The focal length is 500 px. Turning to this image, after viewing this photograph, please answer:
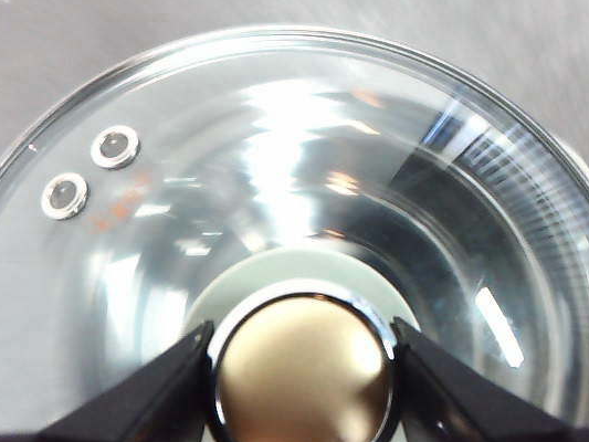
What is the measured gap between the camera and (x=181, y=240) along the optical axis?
0.178 meters

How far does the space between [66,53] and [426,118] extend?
36.9 cm

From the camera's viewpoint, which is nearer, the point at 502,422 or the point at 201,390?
the point at 502,422

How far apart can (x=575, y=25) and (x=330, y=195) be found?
37.6 cm

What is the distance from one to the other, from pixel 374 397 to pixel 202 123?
11.3cm

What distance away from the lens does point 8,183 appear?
16.2 cm

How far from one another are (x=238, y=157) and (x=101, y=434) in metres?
0.117

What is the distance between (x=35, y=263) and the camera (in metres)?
0.163

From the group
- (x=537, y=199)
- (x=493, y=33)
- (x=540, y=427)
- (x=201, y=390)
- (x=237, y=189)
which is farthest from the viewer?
(x=493, y=33)

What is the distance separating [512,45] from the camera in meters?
0.431

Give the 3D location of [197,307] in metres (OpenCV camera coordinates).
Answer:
(-0.025, 0.023, 0.130)

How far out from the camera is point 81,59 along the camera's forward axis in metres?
0.432

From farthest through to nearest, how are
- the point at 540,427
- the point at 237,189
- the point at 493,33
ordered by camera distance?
the point at 493,33 → the point at 237,189 → the point at 540,427

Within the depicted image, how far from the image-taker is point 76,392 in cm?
15.9

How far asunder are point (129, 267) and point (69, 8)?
0.364m

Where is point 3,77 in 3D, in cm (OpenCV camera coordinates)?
(-24.3, -11.9, 42.8)

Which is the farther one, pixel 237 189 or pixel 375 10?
pixel 375 10

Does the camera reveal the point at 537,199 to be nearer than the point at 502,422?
No

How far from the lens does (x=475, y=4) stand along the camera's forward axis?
17.42 inches

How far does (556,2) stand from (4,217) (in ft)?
1.531

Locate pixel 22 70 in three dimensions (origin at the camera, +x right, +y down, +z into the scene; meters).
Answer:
(-0.228, -0.126, 0.430)

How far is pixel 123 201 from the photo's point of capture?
0.173 m

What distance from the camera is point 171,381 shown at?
9.5 cm
